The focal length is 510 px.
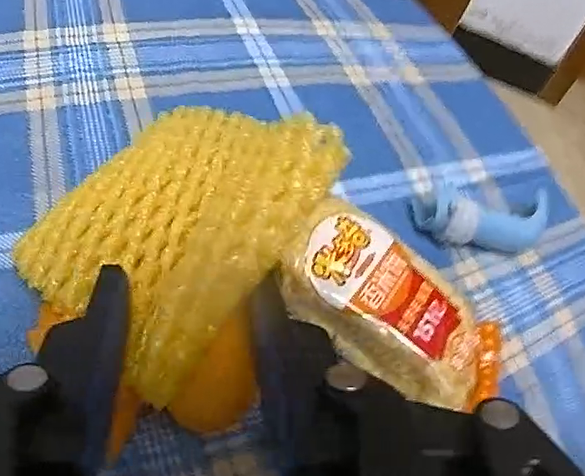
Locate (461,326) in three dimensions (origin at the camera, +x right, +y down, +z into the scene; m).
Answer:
(0.056, 0.030, 0.162)

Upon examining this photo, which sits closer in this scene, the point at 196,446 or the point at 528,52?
the point at 196,446

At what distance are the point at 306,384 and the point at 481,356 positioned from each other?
101 mm

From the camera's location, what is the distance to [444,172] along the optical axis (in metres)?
0.229

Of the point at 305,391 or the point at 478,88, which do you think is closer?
the point at 305,391

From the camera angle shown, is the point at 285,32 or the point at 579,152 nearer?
the point at 285,32

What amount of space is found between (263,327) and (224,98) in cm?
13.1

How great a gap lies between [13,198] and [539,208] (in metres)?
0.213

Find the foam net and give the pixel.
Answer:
[190, 200]

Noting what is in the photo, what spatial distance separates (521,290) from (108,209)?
169 millimetres

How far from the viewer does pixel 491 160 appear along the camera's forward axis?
0.811ft

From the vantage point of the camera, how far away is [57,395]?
76mm

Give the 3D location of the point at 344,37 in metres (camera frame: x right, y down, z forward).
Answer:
(0.031, -0.108, 0.266)

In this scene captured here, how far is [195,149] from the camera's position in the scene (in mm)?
137

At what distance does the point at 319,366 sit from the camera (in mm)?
94

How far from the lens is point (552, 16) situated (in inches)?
46.64

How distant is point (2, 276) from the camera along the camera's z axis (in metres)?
0.139

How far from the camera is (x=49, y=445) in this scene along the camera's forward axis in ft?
0.223
